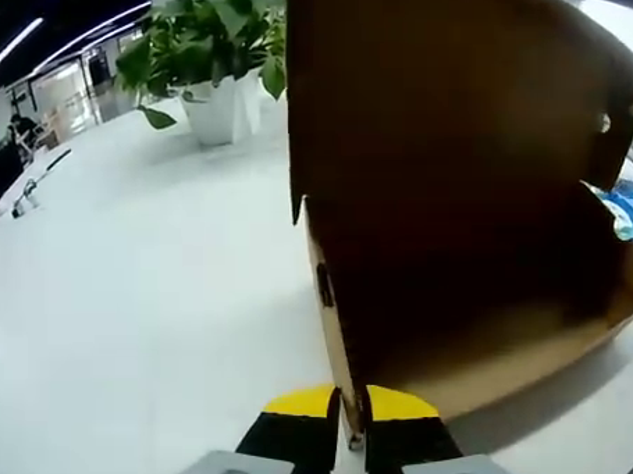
Prompt: How far into the scene is the spot at (137, 380), counting from the camera?
[A] 12.4 centimetres
[B] 7.8 centimetres
[C] 19.7 centimetres
[D] 4.9 centimetres
Response: [C] 19.7 centimetres

Prompt: Depth estimate for the spot at (323, 366), please.
[A] 44.6 centimetres
[B] 20.3 centimetres
[C] 97.9 centimetres
[D] 215.0 centimetres
Response: [B] 20.3 centimetres

Prompt: What's the z-distance of the spot at (198, 95) from the camera?
[A] 21.3 centimetres
[B] 40.7 centimetres
Response: [B] 40.7 centimetres

Prompt: In this picture, how far from the camera is the spot at (234, 121)?
[A] 47.4 centimetres
[B] 175.8 centimetres
[C] 91.2 centimetres
Response: [A] 47.4 centimetres

Prompt: Need depth of the spot at (440, 380) from the camera.
[A] 17.0 centimetres
[B] 8.2 centimetres
Response: [A] 17.0 centimetres

Prompt: Looking at this photo, what's the depth of the spot at (305, 166)?
[A] 39.2 centimetres
[B] 27.1 centimetres
[C] 18.7 centimetres
Response: [C] 18.7 centimetres

Prompt: The spot at (553, 107) — depth?
[A] 16.0 centimetres
[B] 8.7 centimetres
[C] 2.6 centimetres
[D] 4.7 centimetres
Response: [A] 16.0 centimetres

